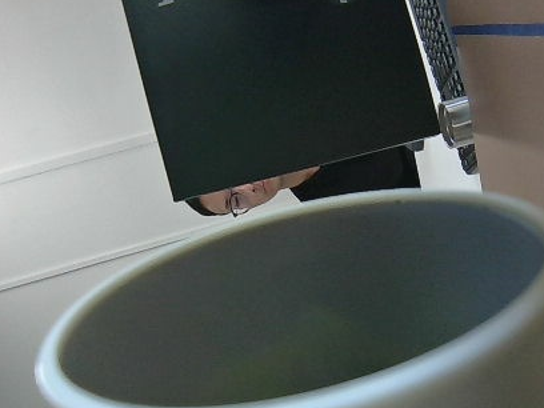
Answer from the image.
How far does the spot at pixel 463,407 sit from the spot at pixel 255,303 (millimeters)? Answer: 56
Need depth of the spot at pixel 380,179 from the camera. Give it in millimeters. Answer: 1541
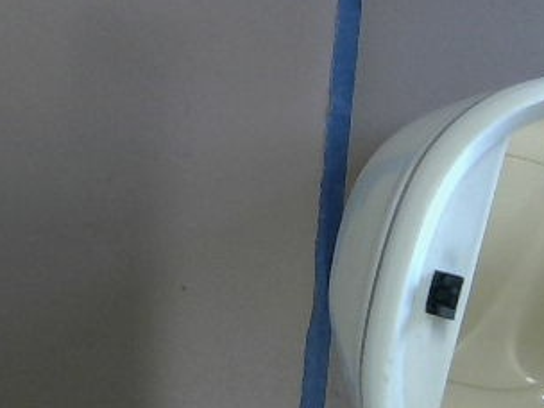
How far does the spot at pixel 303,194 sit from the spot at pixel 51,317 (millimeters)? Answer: 120
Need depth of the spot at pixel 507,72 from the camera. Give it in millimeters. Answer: 354
